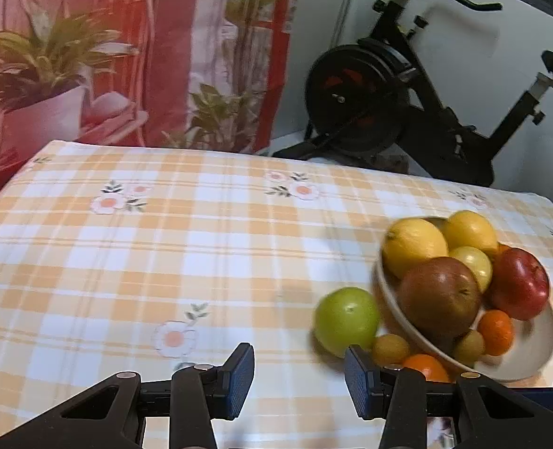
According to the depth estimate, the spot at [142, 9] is 0.48 meters from the camera.
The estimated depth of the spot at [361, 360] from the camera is 0.12 meters.
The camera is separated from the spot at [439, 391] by 0.09 meters.
